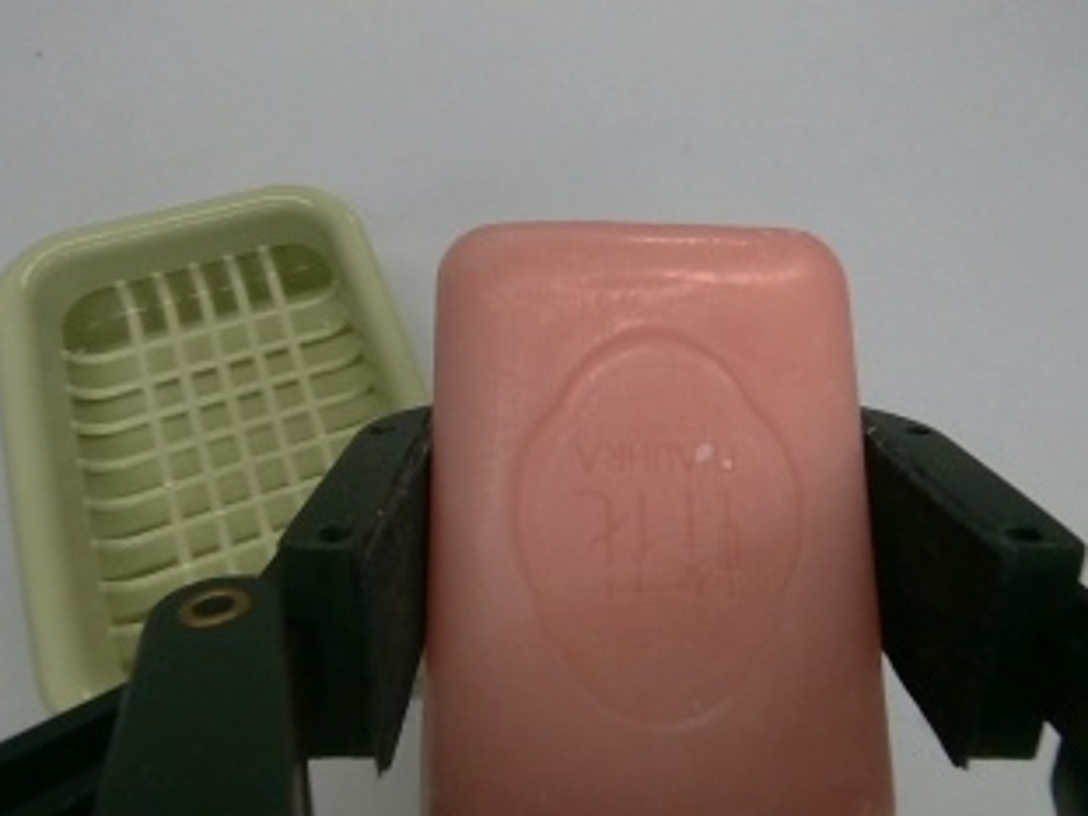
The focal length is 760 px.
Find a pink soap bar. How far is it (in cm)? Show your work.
Location: (655, 691)
Endpoints: (435, 532), (865, 532)
Span in the image = 865 - 435 = 430 px
Physical span ~ 4.7 cm
Distance from the camera = focal length * physical span / span in the image = 760 * 4.7 / 430 = 8.3 cm
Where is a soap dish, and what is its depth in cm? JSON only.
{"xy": [201, 348], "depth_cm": 18.7}
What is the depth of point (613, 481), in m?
0.08
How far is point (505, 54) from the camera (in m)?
0.27
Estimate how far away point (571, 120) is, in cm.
25.6
